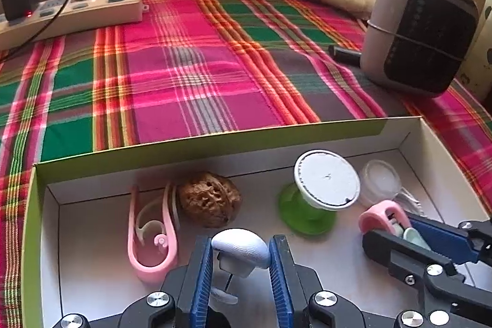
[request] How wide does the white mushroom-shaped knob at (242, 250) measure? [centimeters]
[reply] Probably around 2 centimeters.
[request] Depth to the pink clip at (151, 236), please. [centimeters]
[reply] 12 centimeters.
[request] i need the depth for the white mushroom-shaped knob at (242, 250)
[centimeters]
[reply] The depth is 11 centimeters.
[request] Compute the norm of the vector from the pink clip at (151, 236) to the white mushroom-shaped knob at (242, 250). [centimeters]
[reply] Estimated: 4 centimeters.
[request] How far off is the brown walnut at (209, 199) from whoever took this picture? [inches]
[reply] Roughly 5 inches.
